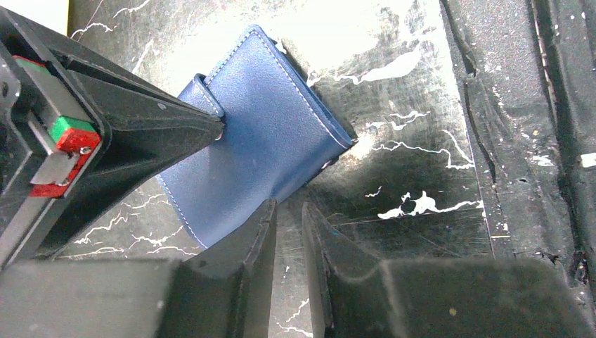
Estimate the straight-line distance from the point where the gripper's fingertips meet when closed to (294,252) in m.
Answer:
0.034

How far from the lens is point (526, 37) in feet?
0.402

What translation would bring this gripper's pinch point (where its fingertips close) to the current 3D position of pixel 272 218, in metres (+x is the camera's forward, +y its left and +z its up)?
(-0.024, 0.006, -0.002)

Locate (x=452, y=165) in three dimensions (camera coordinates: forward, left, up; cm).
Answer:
(13.2, -7.0, 0.3)

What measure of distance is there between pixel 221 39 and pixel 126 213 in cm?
14.3

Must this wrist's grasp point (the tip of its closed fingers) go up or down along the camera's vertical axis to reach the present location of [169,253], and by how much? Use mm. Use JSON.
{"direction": "down", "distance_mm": 39}

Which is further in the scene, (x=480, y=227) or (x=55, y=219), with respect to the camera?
(x=480, y=227)

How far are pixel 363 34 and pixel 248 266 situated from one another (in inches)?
4.61

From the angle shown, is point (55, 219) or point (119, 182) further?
point (119, 182)

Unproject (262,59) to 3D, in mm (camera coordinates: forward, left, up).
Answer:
(145, 14, 53)

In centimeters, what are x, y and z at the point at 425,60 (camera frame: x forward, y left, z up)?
(13.1, -5.8, 4.8)

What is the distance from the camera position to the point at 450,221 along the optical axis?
0.445 feet

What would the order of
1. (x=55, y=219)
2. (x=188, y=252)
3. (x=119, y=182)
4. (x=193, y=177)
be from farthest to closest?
(x=188, y=252), (x=193, y=177), (x=119, y=182), (x=55, y=219)

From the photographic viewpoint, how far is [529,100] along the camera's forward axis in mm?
126

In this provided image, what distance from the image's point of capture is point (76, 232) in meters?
0.111

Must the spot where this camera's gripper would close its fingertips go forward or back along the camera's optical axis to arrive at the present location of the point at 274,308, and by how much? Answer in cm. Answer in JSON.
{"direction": "forward", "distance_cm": 3.2}

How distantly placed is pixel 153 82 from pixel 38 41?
0.372 feet

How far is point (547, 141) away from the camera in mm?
126

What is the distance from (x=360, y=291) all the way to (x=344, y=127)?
0.373ft

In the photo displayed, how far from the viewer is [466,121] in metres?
0.129

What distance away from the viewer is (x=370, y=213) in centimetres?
15.0

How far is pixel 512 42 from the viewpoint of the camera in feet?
0.409

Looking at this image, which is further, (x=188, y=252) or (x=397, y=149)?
(x=188, y=252)

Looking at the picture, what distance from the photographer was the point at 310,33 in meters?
0.149

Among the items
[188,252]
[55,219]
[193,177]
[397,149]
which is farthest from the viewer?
[188,252]

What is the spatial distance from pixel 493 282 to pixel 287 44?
0.480 ft

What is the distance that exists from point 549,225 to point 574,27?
8.0cm
